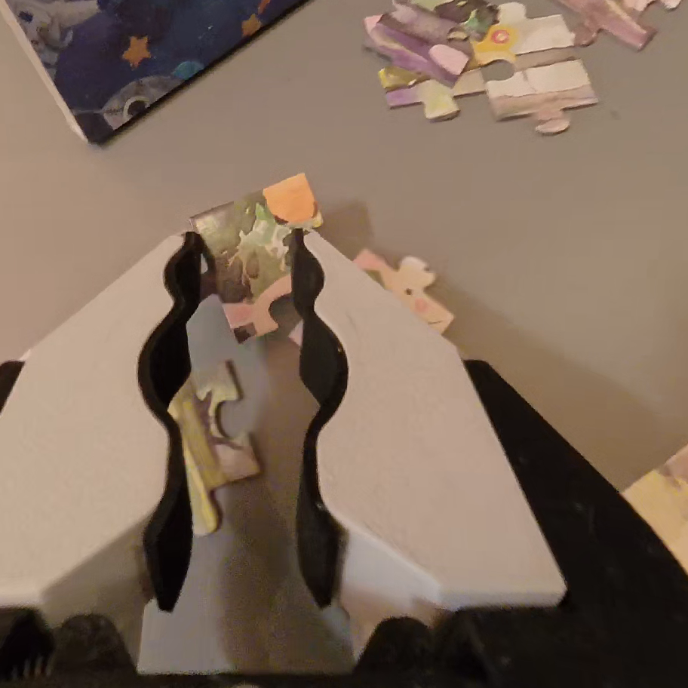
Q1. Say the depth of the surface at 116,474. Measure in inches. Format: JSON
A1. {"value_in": 2.9}

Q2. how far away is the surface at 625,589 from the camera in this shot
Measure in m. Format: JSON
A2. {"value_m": 0.071}

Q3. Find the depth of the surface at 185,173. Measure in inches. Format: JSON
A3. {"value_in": 6.9}

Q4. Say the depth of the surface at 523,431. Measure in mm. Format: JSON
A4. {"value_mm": 89}

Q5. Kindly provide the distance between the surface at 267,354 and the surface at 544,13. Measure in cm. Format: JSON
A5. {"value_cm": 14.4}

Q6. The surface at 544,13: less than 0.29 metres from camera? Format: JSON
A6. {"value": true}

